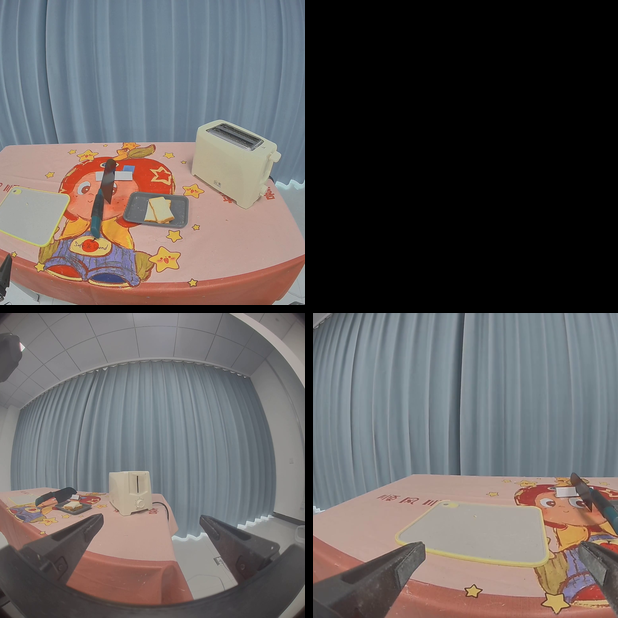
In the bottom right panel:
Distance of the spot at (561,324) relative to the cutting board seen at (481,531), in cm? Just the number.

152.6

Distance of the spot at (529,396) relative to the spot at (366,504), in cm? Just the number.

112.8

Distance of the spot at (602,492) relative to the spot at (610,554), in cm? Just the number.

51.3

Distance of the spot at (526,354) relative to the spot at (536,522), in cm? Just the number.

120.8

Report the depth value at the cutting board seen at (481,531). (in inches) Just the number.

11.4

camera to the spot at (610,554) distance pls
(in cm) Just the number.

5.5

